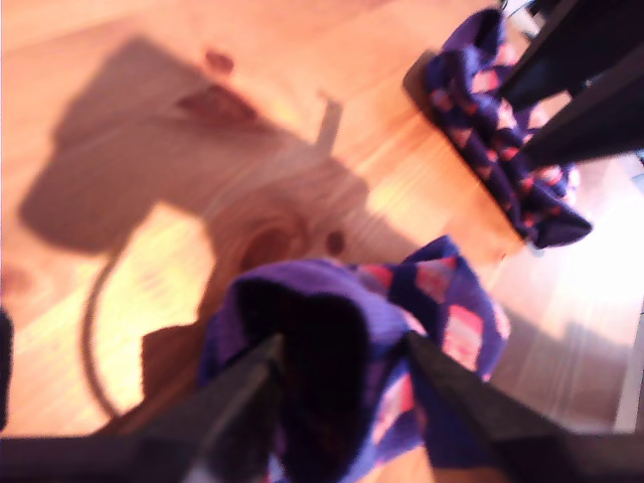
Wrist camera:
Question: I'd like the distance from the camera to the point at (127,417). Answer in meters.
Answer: About 0.159 m

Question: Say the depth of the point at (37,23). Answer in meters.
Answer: About 0.189 m

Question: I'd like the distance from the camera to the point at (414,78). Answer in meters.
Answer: About 0.325 m

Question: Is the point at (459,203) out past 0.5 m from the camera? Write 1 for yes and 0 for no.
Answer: 0

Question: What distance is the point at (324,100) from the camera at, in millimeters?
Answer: About 268 mm

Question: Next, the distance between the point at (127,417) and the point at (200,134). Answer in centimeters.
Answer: About 12.6 cm

